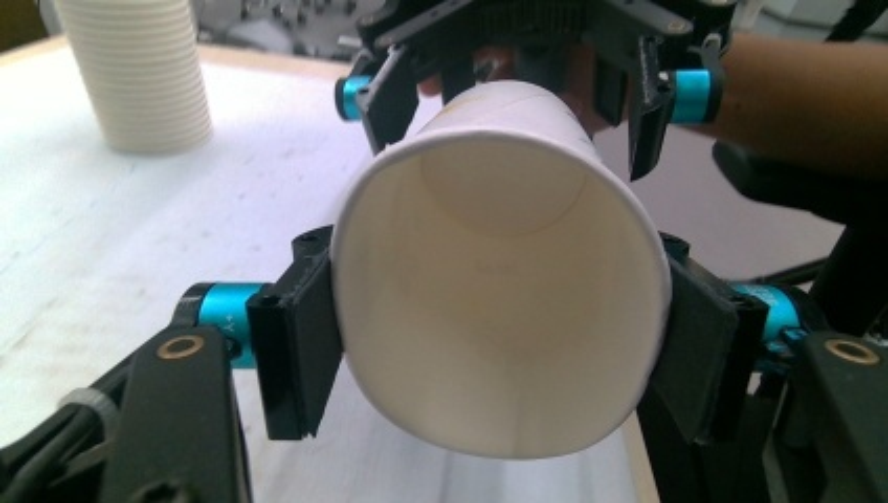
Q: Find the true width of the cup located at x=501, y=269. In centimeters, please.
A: 6.4
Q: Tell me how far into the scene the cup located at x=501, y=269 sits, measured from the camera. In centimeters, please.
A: 12.9
